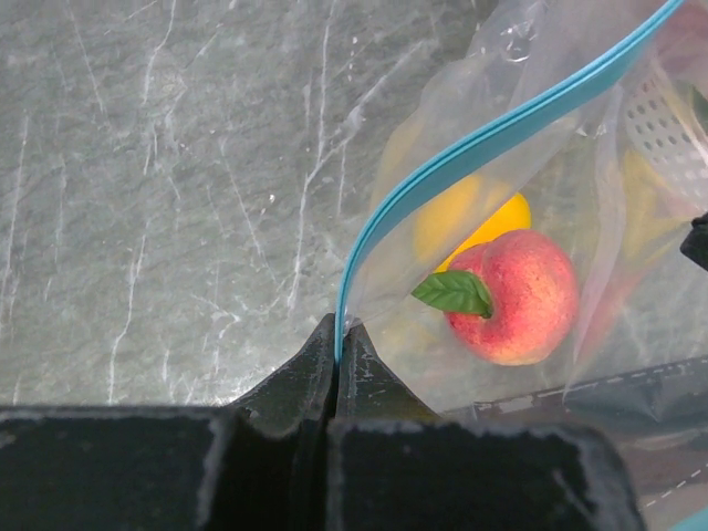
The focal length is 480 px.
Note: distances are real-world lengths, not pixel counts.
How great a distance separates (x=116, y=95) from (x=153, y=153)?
53mm

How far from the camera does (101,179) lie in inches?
15.48

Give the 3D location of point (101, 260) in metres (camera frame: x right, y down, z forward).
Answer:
(-0.210, -0.004, 0.399)

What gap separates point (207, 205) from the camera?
0.397 meters

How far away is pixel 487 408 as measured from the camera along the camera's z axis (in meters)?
0.417

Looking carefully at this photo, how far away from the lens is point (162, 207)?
396mm

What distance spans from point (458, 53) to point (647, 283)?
0.841 ft

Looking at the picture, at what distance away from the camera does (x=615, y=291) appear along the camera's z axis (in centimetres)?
40.9

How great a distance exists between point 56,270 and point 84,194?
68 mm

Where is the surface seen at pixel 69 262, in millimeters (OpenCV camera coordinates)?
(-236, -2, 399)

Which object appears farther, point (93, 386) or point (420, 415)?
point (93, 386)

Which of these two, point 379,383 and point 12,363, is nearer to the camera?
point 379,383

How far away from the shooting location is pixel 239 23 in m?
0.383

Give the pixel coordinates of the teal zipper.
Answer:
[474, 149]

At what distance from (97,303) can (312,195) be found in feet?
0.662

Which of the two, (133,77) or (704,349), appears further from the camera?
(704,349)

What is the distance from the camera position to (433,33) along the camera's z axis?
15.21 inches

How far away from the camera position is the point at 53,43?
1.254 ft

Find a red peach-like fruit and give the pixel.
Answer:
[510,293]
